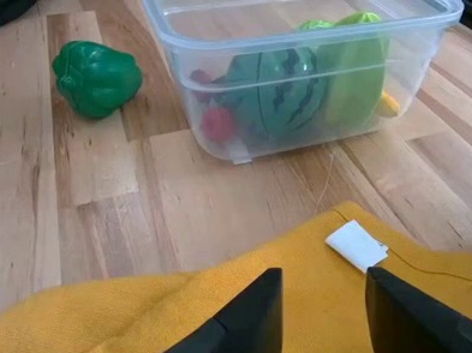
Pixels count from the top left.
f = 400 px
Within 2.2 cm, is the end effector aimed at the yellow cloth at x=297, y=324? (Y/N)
N
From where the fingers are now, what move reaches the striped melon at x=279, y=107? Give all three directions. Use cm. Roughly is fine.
left: 2 cm; up: 4 cm; forward: 14 cm
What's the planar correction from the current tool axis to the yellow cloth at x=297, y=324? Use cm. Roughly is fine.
left: 1 cm; down: 5 cm
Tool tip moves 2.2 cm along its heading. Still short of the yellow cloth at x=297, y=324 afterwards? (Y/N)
Y
